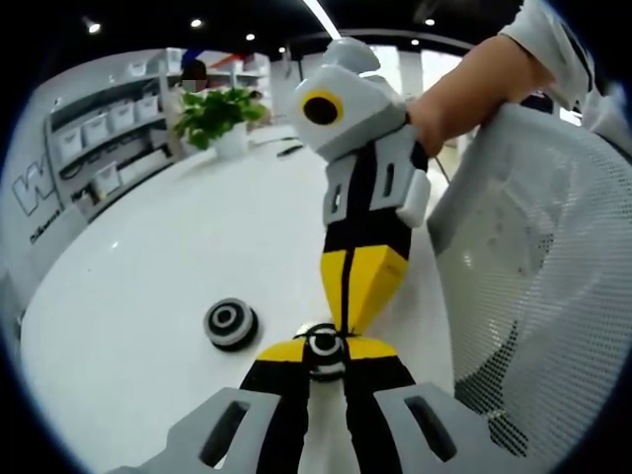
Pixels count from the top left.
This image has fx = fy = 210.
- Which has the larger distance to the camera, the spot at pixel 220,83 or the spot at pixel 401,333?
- the spot at pixel 220,83
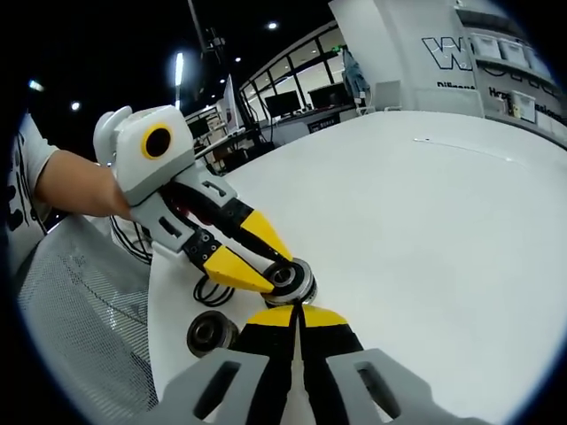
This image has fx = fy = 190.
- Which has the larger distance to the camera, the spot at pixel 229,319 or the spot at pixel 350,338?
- the spot at pixel 229,319
